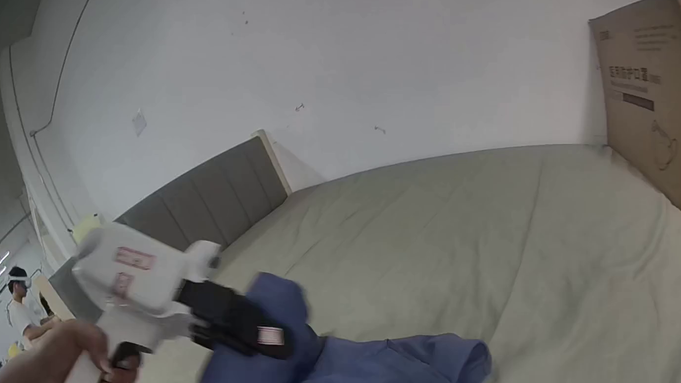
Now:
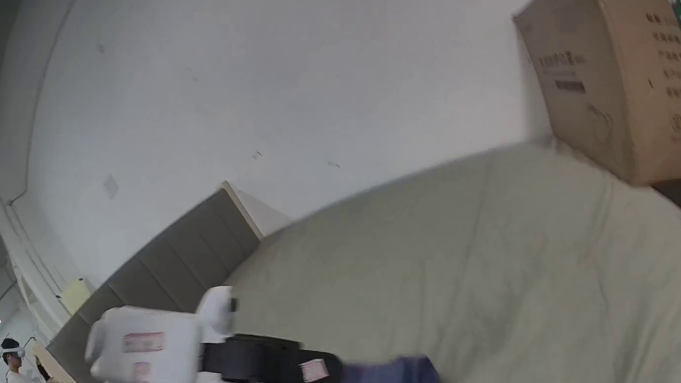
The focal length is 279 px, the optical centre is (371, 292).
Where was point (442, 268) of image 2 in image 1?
[497, 251]
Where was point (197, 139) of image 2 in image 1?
[239, 83]
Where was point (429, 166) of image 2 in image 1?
[477, 149]
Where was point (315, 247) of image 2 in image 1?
[352, 209]
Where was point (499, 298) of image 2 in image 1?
[556, 292]
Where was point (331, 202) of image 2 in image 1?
[370, 167]
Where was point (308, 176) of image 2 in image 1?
[350, 137]
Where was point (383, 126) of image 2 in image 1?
[438, 100]
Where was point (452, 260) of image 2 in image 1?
[507, 244]
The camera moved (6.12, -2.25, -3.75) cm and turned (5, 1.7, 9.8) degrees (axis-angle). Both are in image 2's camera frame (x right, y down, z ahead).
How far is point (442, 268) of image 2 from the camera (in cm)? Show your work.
In image 1: (497, 251)
Lens distortion: too large to triangulate
Depth by eye ≈ 49.7 cm
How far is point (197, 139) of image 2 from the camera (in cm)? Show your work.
In image 1: (239, 83)
Lens distortion: too large to triangulate
Depth by eye ≈ 116.3 cm
